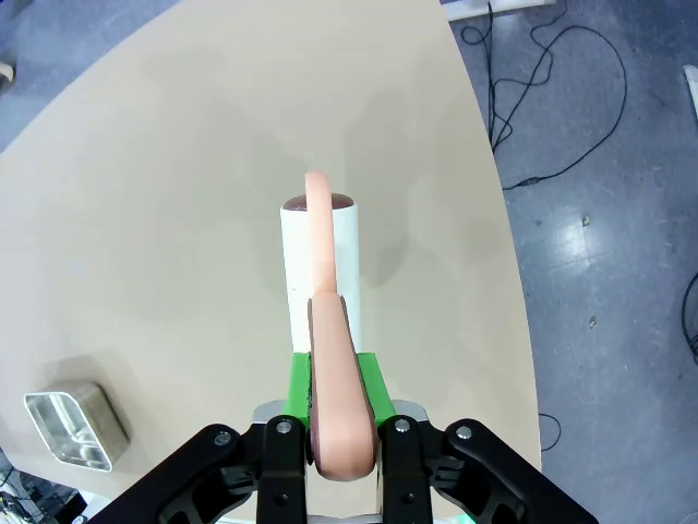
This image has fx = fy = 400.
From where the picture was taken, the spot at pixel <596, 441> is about 1167 mm away.
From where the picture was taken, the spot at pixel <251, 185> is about 337 mm away.
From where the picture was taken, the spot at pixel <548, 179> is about 1009 mm away.
